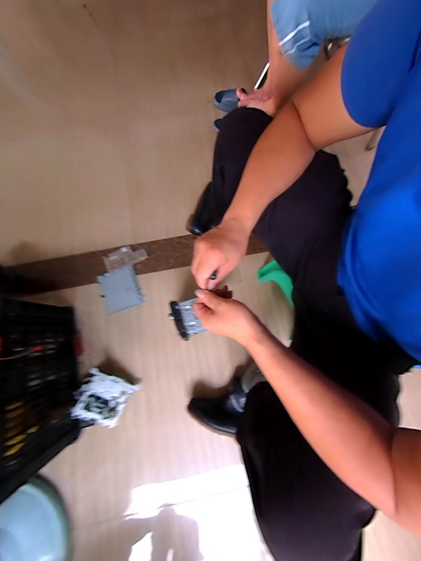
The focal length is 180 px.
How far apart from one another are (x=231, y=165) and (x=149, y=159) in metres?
1.48

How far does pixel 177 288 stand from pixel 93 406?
0.52 meters

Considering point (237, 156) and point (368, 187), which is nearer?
point (368, 187)

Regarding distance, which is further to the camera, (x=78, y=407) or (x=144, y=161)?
(x=144, y=161)

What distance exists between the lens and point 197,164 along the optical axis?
6.065 feet

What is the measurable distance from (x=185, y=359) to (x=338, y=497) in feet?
1.86

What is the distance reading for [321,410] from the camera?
0.23 m

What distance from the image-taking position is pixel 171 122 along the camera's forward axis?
4.596 ft

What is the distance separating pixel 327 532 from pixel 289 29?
109.7 cm

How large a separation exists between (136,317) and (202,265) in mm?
600

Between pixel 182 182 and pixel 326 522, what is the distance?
2126 millimetres

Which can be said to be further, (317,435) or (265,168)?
(265,168)

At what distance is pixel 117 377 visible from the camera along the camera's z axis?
0.67m

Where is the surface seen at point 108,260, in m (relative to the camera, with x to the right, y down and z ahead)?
(-0.450, -0.089, 0.807)

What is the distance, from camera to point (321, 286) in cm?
41.3

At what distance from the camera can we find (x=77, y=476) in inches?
26.28

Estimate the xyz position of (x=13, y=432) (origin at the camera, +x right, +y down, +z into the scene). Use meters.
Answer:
(-0.498, 0.385, 0.463)

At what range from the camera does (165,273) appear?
2.622 ft

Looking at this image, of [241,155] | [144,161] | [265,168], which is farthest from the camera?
[144,161]

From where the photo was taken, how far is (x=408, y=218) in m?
0.19

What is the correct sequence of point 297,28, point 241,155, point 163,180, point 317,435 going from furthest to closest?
point 163,180 > point 297,28 > point 241,155 > point 317,435

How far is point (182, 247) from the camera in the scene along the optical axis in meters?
0.84

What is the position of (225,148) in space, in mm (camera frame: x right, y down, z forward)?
(34, -304, 420)
